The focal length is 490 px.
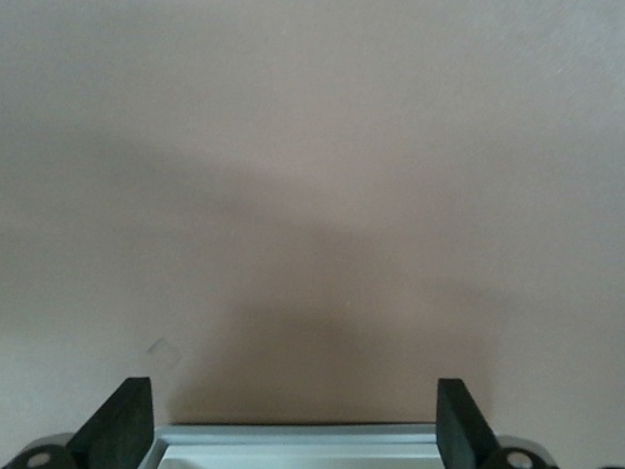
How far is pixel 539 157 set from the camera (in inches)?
11.75

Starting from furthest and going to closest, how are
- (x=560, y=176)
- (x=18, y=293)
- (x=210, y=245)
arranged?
1. (x=18, y=293)
2. (x=210, y=245)
3. (x=560, y=176)

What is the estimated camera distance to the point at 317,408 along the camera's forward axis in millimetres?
396

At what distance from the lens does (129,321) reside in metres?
0.38

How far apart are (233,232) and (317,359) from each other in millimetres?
120

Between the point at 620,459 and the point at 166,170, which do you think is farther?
the point at 620,459

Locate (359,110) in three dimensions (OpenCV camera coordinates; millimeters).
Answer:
(29, -77, 297)

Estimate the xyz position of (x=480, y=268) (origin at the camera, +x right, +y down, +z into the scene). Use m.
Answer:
(0.117, 0.024, 0.333)

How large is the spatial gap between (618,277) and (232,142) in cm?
27.7

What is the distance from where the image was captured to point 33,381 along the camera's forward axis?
41.1 cm

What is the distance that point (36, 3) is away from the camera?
0.29 m

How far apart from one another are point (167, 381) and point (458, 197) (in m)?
0.27

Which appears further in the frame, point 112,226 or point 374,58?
point 112,226

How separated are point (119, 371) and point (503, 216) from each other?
1.051 ft

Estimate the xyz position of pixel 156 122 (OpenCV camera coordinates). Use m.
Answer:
(-0.101, -0.072, 0.312)

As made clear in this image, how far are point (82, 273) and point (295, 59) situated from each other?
0.731 ft

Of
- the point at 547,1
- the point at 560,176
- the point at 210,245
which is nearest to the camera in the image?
the point at 547,1

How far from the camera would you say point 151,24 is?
288 mm

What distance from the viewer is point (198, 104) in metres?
0.30

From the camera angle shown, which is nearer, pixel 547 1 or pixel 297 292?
pixel 547 1

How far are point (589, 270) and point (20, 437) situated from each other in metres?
0.49

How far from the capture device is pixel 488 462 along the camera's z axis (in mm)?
109

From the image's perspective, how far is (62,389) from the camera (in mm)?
412
